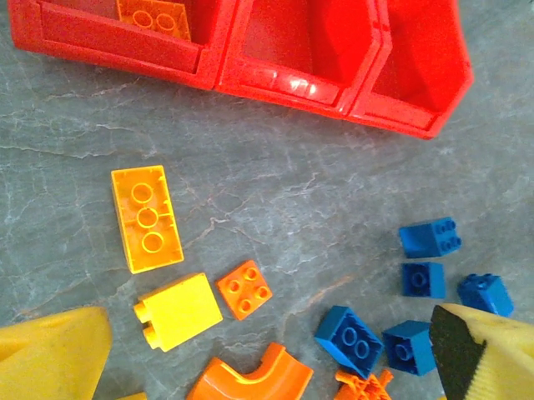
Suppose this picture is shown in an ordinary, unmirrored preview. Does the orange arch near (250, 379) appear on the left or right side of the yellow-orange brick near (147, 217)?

right

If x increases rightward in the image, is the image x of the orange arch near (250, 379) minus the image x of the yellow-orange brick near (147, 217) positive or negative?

positive

